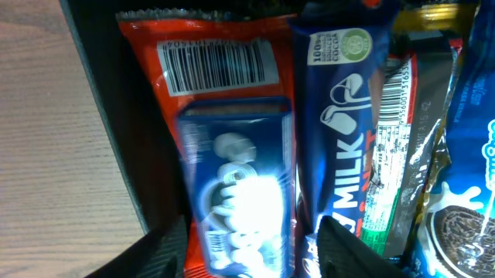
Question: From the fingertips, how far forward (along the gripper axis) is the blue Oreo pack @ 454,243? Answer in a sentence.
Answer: The forward offset of the blue Oreo pack @ 454,243 from the gripper's fingertips along the approach axis is 2.0 cm.

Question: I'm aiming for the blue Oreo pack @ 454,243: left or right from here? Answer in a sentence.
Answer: Relative to the end effector, the blue Oreo pack @ 454,243 falls on the right.

